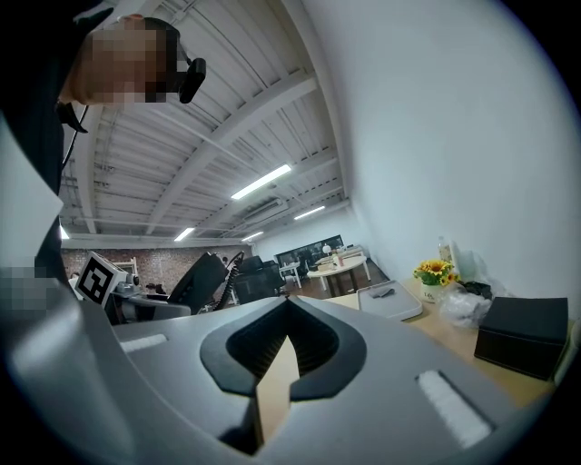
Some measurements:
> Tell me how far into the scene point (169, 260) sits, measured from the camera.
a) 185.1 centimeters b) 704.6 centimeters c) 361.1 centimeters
c
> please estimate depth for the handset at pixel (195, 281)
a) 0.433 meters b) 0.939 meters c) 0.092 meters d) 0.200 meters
d
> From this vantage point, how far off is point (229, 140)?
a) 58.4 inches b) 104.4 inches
a
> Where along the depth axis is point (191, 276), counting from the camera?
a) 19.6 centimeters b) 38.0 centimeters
a
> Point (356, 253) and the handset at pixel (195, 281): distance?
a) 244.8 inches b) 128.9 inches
b
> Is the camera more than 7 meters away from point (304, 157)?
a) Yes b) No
b
